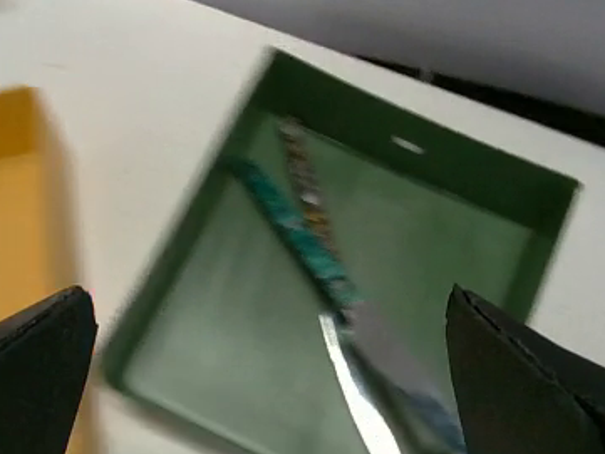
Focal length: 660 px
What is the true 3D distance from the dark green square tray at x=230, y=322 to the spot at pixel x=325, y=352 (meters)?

0.056 meters

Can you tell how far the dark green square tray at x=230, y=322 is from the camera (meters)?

0.371 meters

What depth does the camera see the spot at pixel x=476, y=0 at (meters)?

0.395 meters

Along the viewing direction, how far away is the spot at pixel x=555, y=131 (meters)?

0.432 meters

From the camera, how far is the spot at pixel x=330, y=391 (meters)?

0.361 meters

